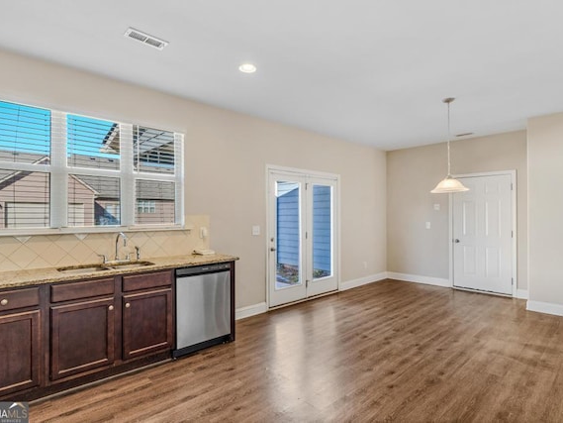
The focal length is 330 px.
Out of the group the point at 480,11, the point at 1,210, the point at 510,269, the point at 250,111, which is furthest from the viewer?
the point at 510,269

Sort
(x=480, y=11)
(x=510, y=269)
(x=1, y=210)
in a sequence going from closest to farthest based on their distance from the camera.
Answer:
1. (x=480, y=11)
2. (x=1, y=210)
3. (x=510, y=269)

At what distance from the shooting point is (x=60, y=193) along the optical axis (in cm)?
305

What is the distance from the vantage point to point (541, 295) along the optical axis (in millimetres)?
4662

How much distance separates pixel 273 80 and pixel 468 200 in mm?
4496

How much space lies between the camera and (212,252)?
3976 millimetres

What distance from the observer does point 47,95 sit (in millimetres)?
3009

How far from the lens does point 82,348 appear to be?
8.85 ft

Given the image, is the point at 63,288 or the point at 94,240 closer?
the point at 63,288

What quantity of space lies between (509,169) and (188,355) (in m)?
5.73

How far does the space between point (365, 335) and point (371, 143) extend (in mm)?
3883

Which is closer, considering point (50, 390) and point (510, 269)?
point (50, 390)

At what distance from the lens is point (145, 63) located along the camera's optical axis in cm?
306

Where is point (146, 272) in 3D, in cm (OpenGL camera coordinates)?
(-127, -58, -306)

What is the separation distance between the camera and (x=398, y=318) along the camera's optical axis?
176 inches

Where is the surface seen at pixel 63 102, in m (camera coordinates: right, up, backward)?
(-2.06, 1.03, -3.09)

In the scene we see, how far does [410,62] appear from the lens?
3.06 m

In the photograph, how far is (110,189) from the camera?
3.37 m

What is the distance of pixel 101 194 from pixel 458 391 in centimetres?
371

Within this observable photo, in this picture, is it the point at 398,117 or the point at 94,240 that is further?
the point at 398,117

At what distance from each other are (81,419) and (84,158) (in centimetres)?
225

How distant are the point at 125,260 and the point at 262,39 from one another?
2503mm

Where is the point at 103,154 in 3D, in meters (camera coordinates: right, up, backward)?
(-1.82, 0.59, -3.33)
